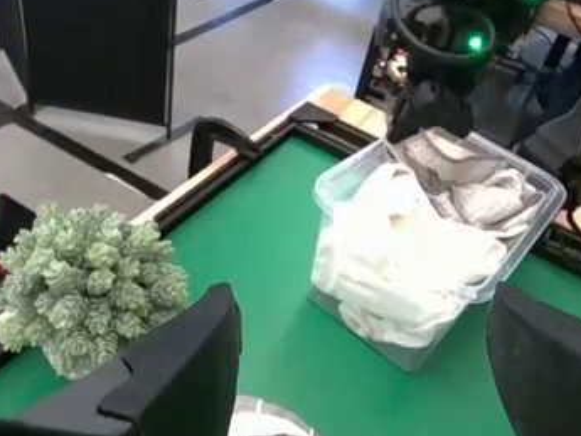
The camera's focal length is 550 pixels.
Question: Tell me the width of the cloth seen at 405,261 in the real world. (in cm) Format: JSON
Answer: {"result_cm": 14.6}

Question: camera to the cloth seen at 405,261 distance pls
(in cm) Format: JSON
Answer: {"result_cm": 48.9}

